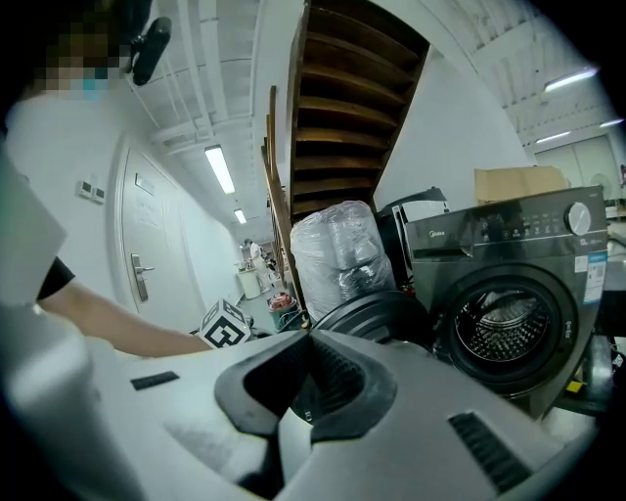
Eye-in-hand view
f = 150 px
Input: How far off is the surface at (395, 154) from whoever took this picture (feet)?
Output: about 4.6 feet
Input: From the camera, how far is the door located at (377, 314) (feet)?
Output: about 1.1 feet
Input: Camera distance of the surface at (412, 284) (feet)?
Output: about 2.9 feet
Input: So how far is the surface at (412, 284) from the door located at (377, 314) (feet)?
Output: about 2.5 feet
